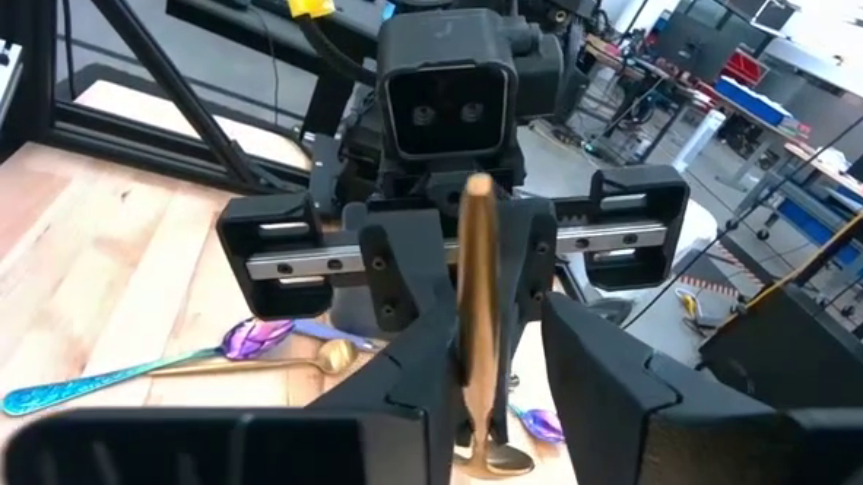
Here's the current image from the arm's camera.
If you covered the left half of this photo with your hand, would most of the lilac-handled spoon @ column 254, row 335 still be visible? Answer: no
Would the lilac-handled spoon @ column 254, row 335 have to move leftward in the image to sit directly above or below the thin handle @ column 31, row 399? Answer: yes
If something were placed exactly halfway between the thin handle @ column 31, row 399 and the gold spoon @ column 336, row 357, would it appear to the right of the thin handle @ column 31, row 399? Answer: yes
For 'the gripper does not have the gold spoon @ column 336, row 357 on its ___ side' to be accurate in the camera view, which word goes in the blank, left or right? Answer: right
